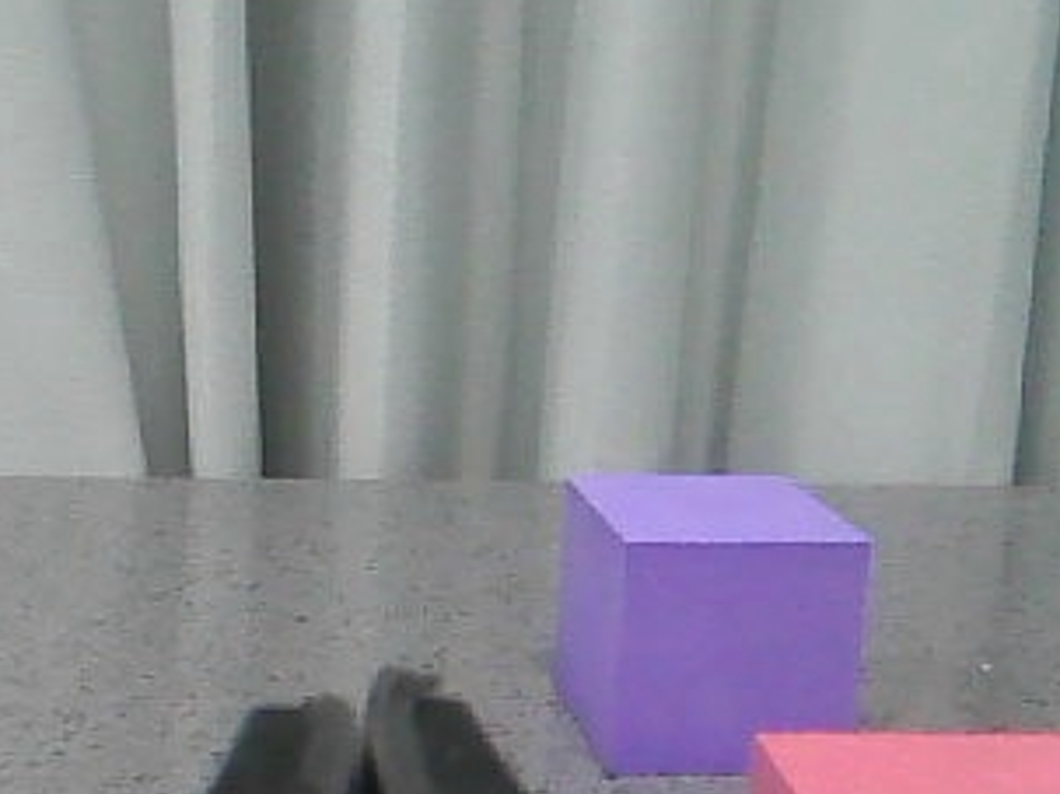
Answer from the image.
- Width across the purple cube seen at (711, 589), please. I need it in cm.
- 7.8 cm
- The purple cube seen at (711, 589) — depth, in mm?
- 409 mm
